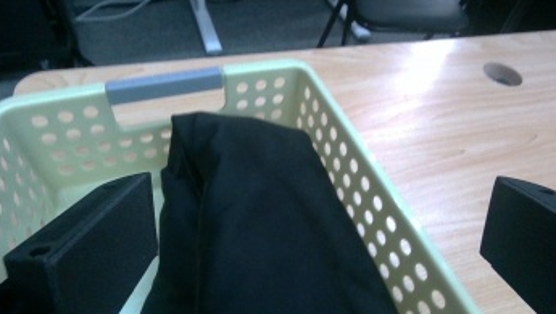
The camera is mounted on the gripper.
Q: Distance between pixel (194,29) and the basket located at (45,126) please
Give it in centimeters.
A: It's about 158 centimeters.
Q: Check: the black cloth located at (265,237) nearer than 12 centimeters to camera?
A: No
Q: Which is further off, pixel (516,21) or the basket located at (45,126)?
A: That's pixel (516,21).
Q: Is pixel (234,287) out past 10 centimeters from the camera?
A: Yes
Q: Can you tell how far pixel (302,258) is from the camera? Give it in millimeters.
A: It's 169 millimeters away.
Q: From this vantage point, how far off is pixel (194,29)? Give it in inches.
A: Roughly 66 inches.
